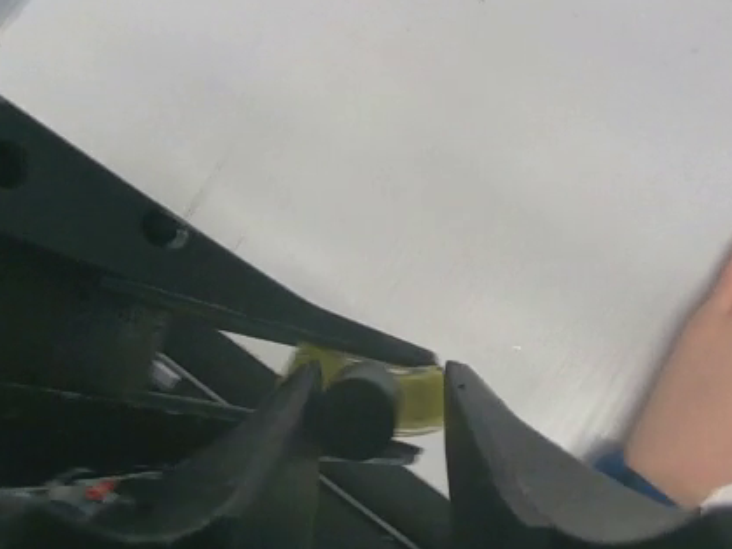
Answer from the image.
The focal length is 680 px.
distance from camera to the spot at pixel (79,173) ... 0.126 metres
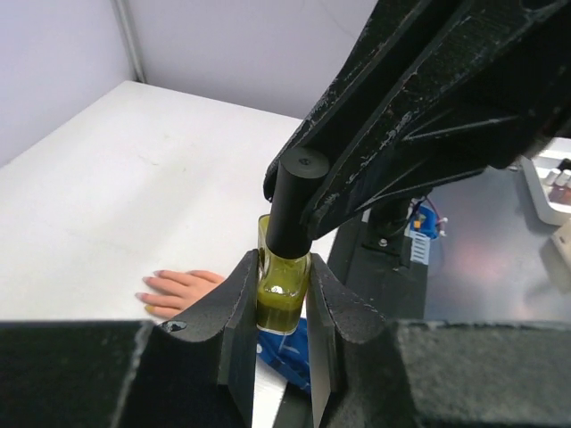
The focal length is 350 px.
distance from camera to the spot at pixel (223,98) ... 0.971 metres
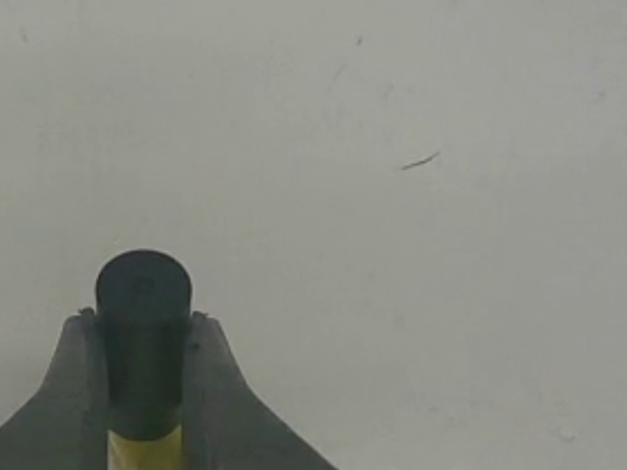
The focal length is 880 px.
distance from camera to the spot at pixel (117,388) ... 0.107 metres
